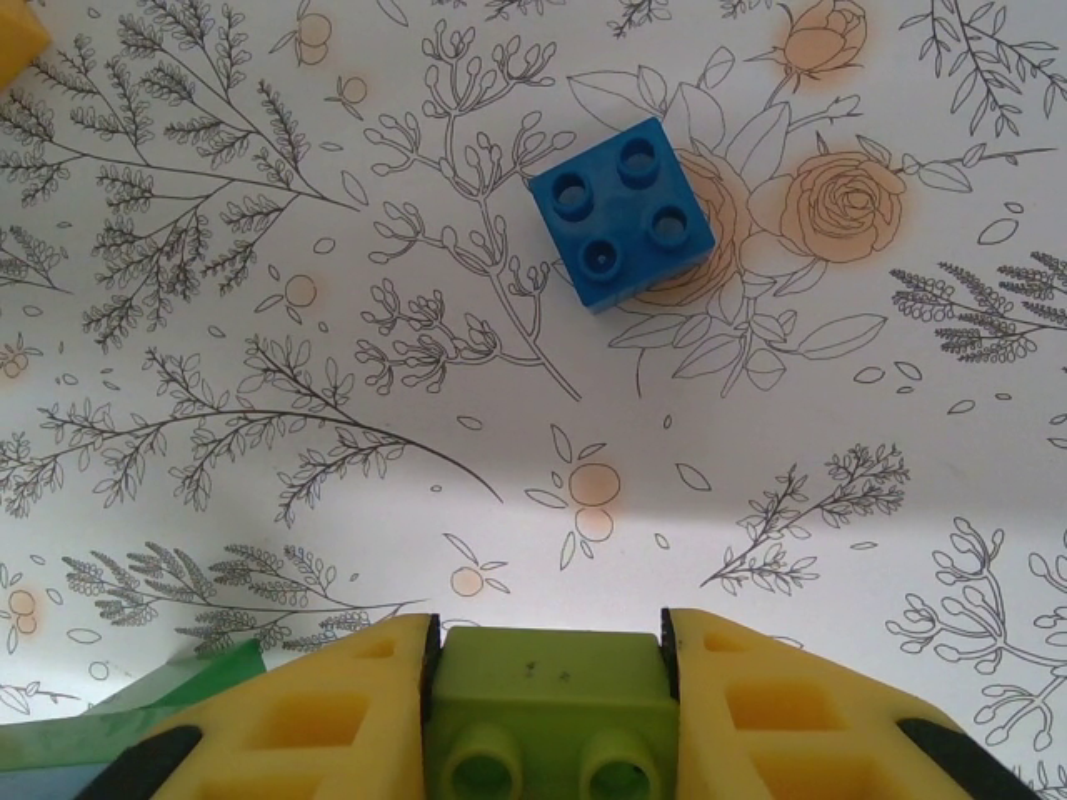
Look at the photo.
Suppose the single lime-green brick near (549, 675) were placed in the loose blue square brick near (621, 210)'s spot. Would it appear larger in the camera image than it does now? no
Would the loose blue square brick near (621, 210) lead if the single lime-green brick near (549, 675) and the loose blue square brick near (621, 210) got reeled in toward the camera together? no
Would a line sliding down from the top of the photo reach the single lime-green brick near (549, 675) before the loose blue square brick near (621, 210)? no
